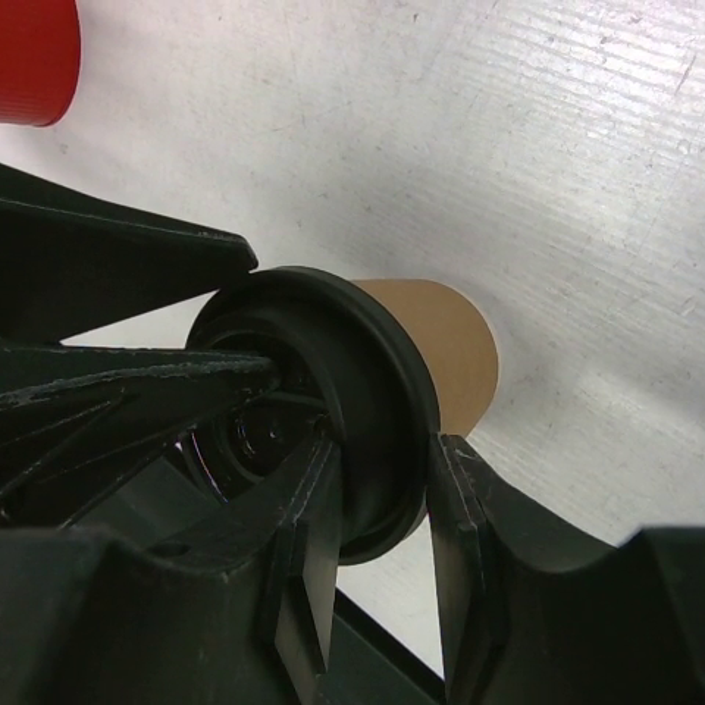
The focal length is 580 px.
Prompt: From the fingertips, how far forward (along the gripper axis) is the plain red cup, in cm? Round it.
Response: about 23cm

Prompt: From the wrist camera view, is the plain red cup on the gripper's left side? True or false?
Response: true

